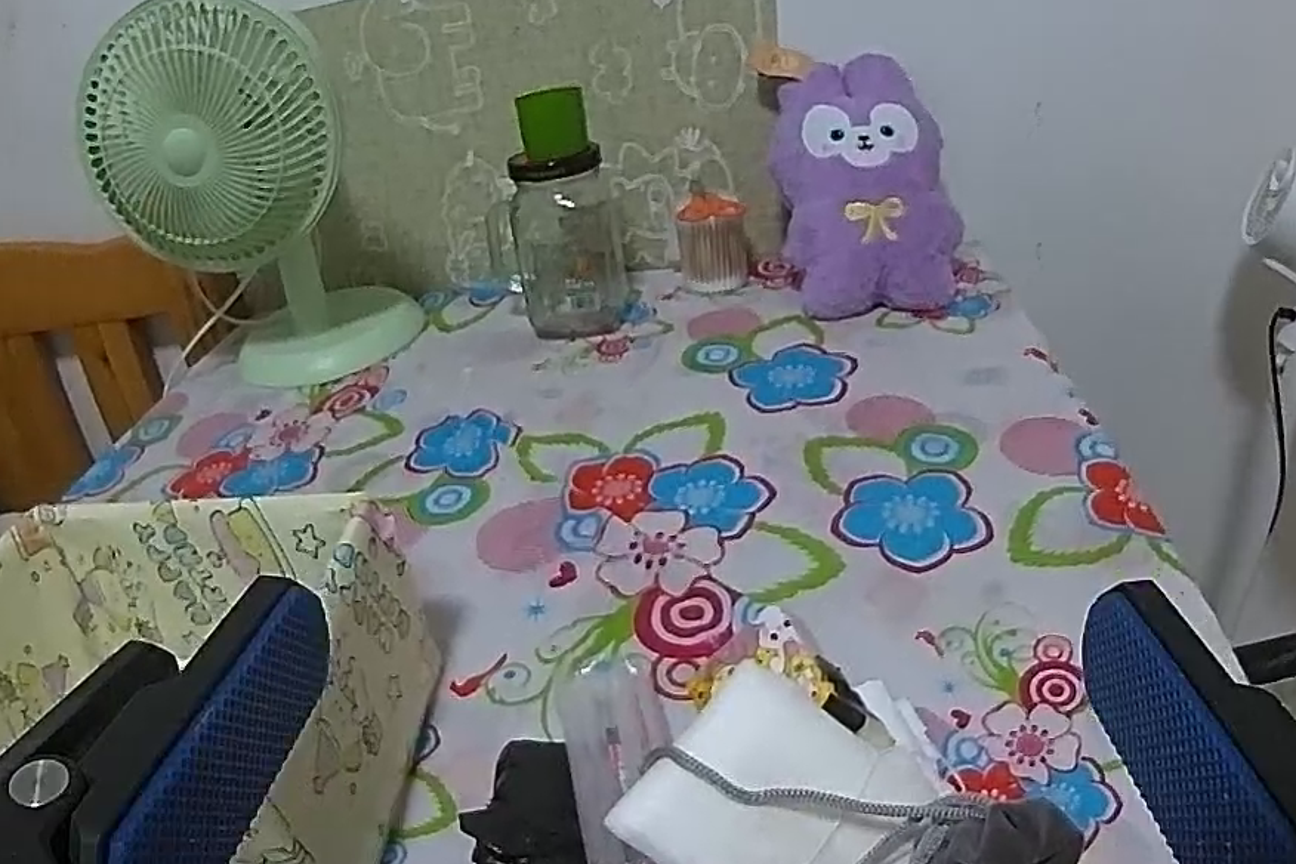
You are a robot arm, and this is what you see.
Going from the bottom of the image toward the top, which do you get to later: the purple plush bunny or the white drawstring pouch?
The purple plush bunny.
If x were measured rightward from the left edge, which of the purple plush bunny and the image centre would have the higher x, the centre or the object?
The object.
Which side border of the image, right or left, has more space between it and the purple plush bunny?
Left.
